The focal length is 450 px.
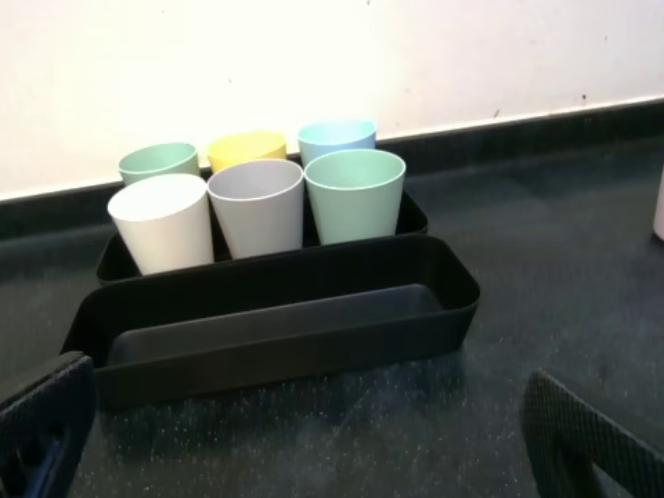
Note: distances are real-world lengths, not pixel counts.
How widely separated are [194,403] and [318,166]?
20.8cm

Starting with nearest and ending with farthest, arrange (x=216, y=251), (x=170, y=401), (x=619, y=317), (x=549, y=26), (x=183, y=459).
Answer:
(x=183, y=459) → (x=170, y=401) → (x=619, y=317) → (x=216, y=251) → (x=549, y=26)

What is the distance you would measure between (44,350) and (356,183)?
28.2 centimetres

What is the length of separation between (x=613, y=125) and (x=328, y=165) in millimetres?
367

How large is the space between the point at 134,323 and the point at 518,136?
1.468ft

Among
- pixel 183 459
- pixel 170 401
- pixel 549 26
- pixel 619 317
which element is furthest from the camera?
pixel 549 26

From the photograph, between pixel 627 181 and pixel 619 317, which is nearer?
pixel 619 317

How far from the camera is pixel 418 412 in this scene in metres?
0.266

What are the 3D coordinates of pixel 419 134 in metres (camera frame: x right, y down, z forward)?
(0.095, -0.126, 0.507)

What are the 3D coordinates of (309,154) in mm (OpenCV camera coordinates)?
(-23, -89, 422)

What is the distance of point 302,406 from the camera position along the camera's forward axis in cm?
27.4

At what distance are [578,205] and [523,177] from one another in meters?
0.075

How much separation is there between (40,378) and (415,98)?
0.469 meters

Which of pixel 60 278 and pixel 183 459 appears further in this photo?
pixel 60 278

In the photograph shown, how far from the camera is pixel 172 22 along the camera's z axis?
1.342ft

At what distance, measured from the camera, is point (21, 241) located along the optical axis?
0.472 m

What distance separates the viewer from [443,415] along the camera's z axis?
264mm

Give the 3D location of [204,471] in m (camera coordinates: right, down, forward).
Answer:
(-0.070, 0.122, 0.239)

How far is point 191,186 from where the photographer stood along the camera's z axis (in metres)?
0.355

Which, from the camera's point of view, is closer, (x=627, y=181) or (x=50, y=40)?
(x=50, y=40)

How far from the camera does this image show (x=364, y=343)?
28.2 centimetres

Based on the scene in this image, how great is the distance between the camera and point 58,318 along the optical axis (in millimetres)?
356

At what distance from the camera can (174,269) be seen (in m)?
0.339
